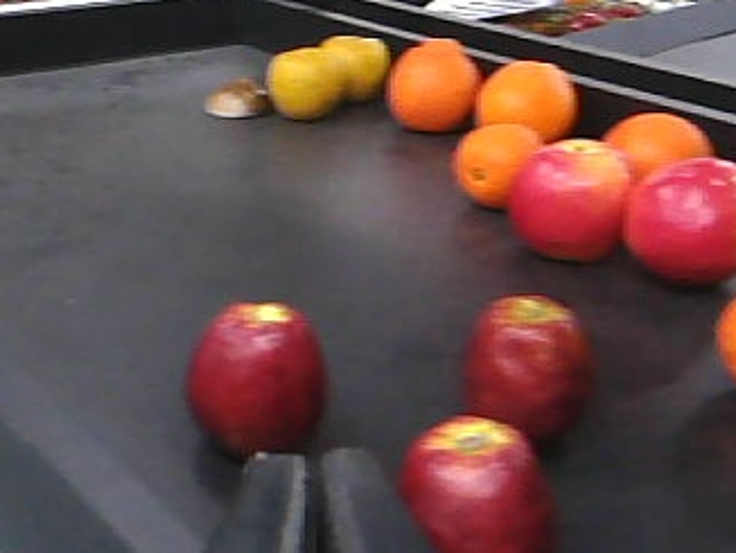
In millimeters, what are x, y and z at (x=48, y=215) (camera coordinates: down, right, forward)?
(-51, -268, 924)

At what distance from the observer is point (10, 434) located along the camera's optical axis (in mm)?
510

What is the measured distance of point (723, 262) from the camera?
80.5 centimetres

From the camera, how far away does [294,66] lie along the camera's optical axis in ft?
3.893

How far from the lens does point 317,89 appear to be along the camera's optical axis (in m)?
1.187

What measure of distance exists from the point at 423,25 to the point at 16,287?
0.749 metres

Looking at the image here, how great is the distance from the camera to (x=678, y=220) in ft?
2.618

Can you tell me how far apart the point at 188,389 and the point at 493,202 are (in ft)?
1.421

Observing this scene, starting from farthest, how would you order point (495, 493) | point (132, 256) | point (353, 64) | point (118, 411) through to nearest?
point (353, 64)
point (132, 256)
point (118, 411)
point (495, 493)

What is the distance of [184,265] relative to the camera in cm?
84.6

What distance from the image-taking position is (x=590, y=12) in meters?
1.586

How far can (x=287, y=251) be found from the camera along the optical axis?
0.876 m

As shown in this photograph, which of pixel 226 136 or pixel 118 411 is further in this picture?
pixel 226 136

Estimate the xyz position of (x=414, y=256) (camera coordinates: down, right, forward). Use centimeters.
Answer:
(-1.6, 3.5, 87.6)

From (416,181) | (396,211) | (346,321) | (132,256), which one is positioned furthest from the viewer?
(416,181)

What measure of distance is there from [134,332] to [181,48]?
82.1cm

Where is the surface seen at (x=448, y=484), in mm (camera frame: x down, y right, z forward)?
(88, 33, 476)

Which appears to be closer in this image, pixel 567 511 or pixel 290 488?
pixel 290 488

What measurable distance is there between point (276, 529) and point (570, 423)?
53.4cm

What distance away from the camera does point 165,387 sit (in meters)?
0.679

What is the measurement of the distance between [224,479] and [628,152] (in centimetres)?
48.2

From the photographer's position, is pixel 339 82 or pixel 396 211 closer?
pixel 396 211

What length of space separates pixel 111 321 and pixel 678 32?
1058mm
